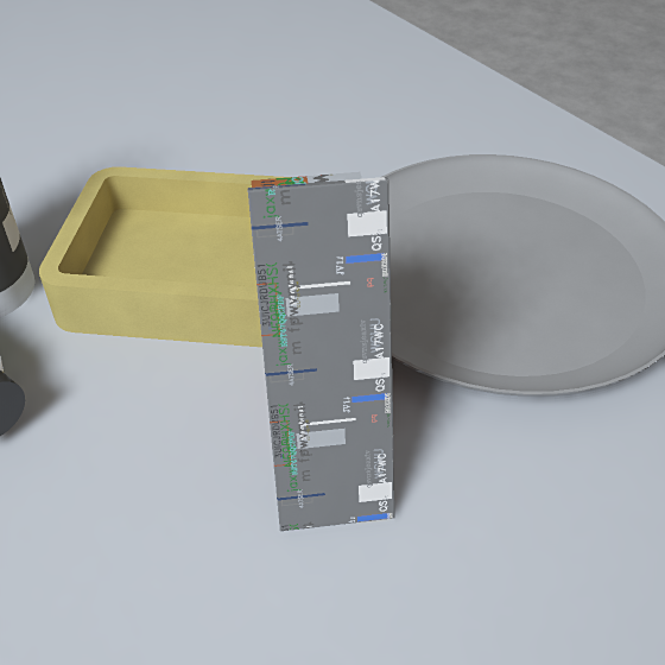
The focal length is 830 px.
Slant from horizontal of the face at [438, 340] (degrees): 0 deg
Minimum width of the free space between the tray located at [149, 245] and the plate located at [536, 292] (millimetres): 6 millimetres
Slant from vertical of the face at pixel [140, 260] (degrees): 90 deg
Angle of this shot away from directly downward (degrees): 45 deg
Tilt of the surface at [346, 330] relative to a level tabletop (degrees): 71 deg
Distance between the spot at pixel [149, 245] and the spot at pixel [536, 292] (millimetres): 210 millimetres
